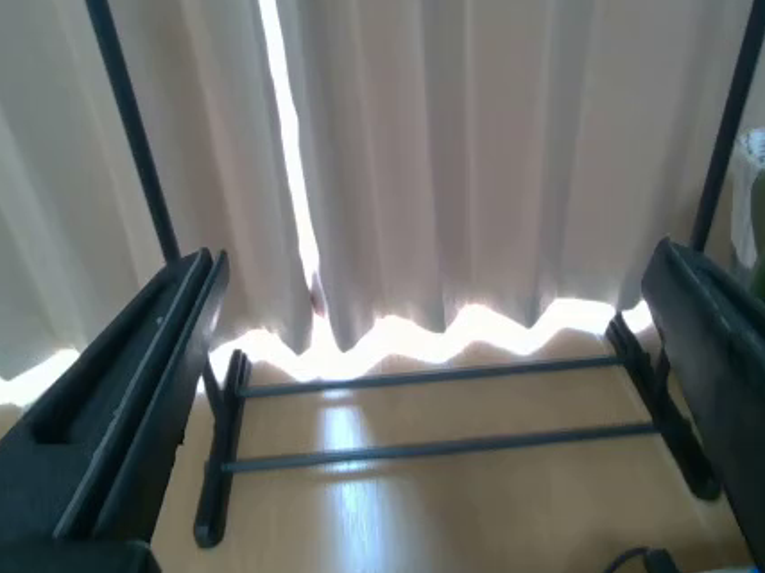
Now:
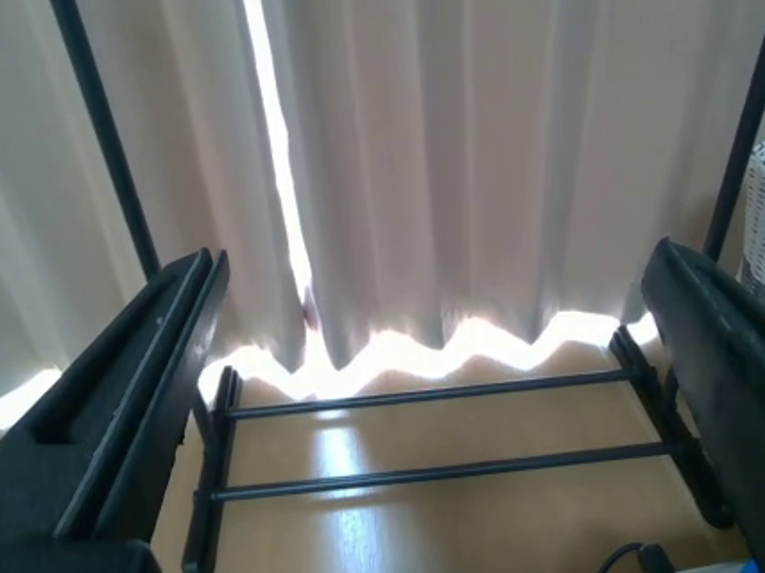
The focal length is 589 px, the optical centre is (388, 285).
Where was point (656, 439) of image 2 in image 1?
[647, 418]
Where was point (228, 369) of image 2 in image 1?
[237, 352]
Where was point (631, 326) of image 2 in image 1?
[626, 314]
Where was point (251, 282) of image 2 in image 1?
[261, 266]
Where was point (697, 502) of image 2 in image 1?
[686, 478]
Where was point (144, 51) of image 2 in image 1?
[164, 44]
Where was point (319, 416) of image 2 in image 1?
[324, 395]
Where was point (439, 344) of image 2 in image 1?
[441, 329]
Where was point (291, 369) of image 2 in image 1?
[297, 352]
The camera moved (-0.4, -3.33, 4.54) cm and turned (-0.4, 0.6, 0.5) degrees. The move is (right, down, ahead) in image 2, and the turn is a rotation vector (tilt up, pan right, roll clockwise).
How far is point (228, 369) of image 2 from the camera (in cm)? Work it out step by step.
Match in image 1: (237, 352)
Lens distortion: small
Without the rotation = (237, 352) rotated by (0.4, -0.6, -0.5) degrees = (231, 349)
Shift in y = 349 - 369 = -20 px
Pixels from centre = 349 - 285 = 64 px
Depth = (focal length * move down - pixels from centre * move ahead) / shift = (589 * (-3.33) - 64 * 4.54) / (-20) = (-1961.37 - 290.56) / (-20) = -2251.93 / (-20) = 112.6 cm
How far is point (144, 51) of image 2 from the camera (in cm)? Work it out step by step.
Match in image 1: (164, 44)
Lens distortion: small
Without the rotation = (164, 44) rotated by (0.4, -0.6, -0.5) degrees = (154, 40)
Shift in y = 40 - 51 = -11 px
Pixels from centre = 40 - 285 = -245 px
Depth = (focal length * move down - pixels from centre * move ahead) / shift = (589 * (-3.33) - (-245) * 4.54) / (-11) = (-1961.37 - (-1112.3)) / (-11) = -849.07 / (-11) = 77.2 cm
